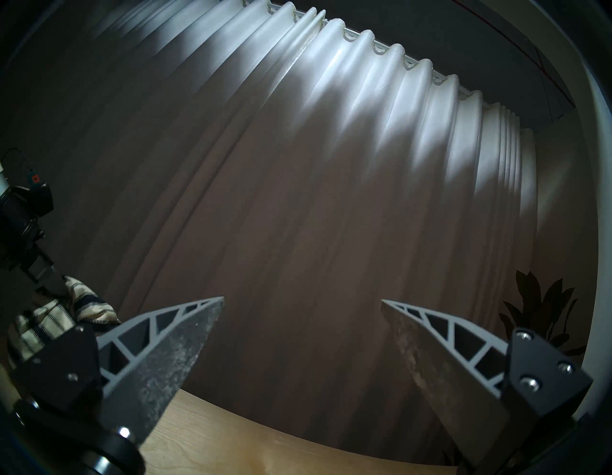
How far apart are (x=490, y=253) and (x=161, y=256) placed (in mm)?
1629

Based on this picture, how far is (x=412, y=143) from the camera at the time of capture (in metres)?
1.26

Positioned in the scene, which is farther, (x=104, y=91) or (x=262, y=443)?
(x=104, y=91)

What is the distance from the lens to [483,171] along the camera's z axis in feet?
4.22

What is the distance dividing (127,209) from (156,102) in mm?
607

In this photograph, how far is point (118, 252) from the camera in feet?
3.06

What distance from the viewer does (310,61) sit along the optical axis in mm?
1309

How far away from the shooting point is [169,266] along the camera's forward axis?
94.6 cm

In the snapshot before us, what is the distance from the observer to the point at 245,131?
3.773ft

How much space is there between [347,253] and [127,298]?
977 mm

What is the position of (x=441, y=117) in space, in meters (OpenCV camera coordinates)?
(0.875, -0.744, 1.335)

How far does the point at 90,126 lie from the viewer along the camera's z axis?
1.02 meters

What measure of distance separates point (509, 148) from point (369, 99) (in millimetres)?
1045

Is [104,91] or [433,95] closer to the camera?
[104,91]

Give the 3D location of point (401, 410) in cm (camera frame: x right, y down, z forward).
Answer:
(44.4, 77.8, 92.7)

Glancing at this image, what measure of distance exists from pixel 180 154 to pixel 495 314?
5.912ft

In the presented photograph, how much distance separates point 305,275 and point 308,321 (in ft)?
0.66

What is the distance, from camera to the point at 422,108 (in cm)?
133.8

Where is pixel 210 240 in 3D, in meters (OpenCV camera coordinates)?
(-0.408, 0.021, 1.014)

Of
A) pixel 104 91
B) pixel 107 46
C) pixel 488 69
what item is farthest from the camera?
pixel 488 69

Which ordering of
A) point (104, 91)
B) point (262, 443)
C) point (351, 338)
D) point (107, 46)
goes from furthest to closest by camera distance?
point (107, 46) > point (104, 91) > point (351, 338) > point (262, 443)

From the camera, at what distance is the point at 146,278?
0.91 metres

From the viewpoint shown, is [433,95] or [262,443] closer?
[262,443]
